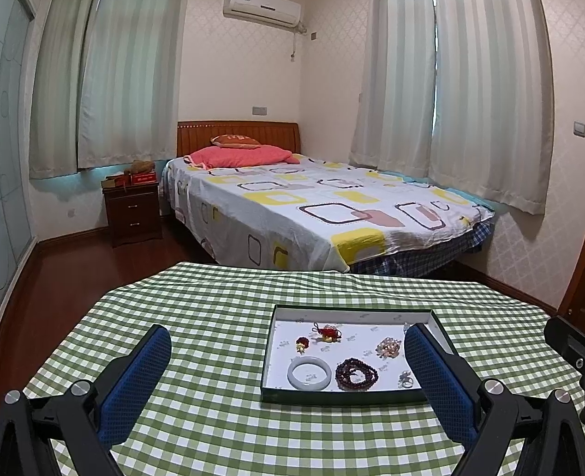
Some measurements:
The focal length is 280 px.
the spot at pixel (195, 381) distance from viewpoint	15 inches
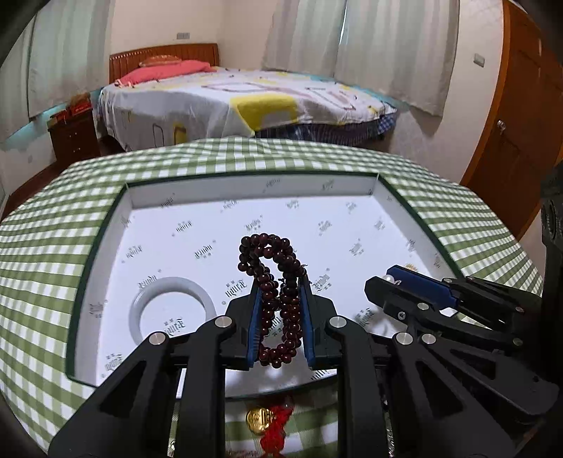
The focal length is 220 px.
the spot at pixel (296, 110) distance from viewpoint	22 inches
